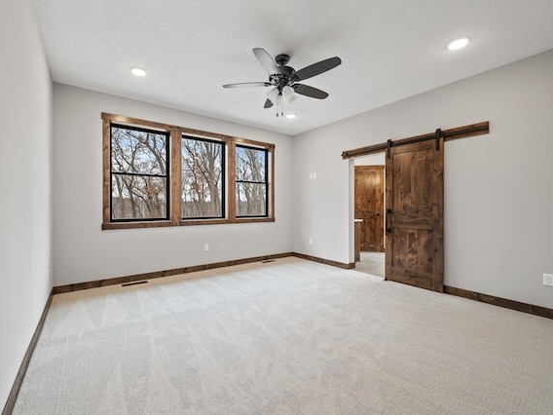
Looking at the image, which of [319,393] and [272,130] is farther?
[272,130]

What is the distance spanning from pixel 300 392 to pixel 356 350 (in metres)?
0.72

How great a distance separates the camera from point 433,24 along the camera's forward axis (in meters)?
2.52

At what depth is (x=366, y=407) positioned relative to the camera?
1.64 metres

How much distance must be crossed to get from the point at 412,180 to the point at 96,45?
425 cm

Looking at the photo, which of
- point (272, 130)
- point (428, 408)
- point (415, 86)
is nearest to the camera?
point (428, 408)

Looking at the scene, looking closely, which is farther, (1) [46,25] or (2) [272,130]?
(2) [272,130]

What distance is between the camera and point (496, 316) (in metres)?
3.04

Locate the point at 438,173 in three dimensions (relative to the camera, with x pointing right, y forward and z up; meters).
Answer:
(2.18, 3.86, 0.45)

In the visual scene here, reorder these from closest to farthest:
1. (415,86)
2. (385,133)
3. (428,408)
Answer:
1. (428,408)
2. (415,86)
3. (385,133)

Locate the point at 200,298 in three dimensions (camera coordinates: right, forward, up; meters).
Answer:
(-0.96, 3.38, -1.13)

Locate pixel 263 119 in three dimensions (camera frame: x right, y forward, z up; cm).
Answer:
(-26, 508, 162)

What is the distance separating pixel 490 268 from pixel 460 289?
0.45 m

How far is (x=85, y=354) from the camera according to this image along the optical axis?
2.10 metres

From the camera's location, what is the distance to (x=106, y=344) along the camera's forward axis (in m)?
2.25

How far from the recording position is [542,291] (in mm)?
3062

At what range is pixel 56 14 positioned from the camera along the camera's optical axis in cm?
224

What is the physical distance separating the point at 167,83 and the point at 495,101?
401 centimetres

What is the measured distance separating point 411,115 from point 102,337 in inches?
184

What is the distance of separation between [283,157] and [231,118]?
62.0 inches

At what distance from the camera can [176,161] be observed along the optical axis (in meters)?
4.46

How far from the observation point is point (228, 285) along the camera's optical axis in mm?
3912

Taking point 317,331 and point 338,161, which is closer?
point 317,331
